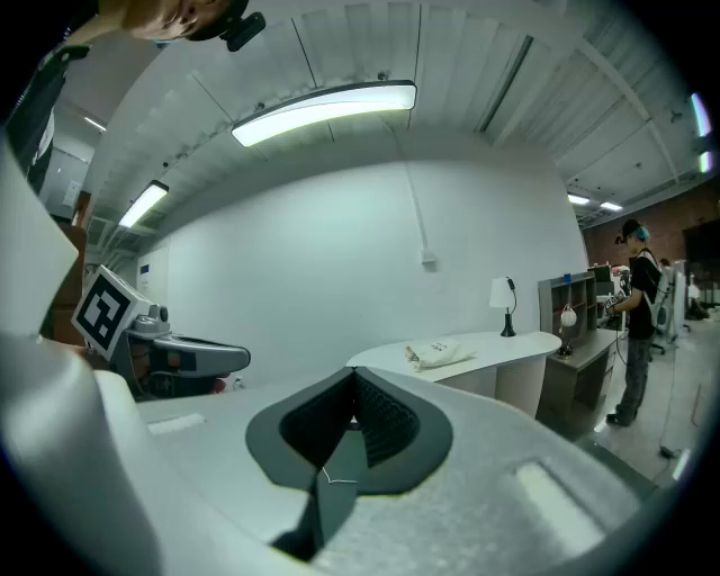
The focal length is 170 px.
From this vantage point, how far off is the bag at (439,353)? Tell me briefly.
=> Depth: 0.72 meters.
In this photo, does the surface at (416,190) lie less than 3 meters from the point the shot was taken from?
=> Yep
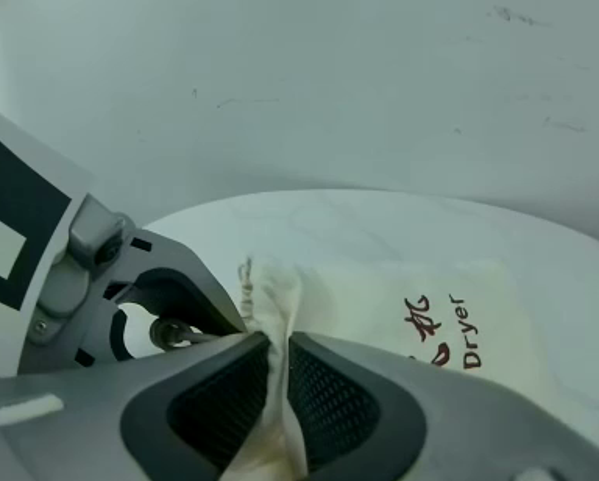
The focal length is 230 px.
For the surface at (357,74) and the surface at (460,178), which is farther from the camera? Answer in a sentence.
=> The surface at (460,178) is more distant.
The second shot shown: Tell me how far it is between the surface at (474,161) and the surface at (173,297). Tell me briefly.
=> Somewhere around 0.46 meters.
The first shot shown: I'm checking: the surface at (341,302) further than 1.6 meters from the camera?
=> Nope
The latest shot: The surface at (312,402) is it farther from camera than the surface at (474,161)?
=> Nope
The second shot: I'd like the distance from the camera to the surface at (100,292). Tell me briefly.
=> Depth: 0.10 meters.
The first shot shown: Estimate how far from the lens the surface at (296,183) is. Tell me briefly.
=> Estimated at 1.31 meters.
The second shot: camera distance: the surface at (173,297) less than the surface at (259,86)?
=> Yep
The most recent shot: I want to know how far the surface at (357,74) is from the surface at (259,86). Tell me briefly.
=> Best guess: 0.18 meters.
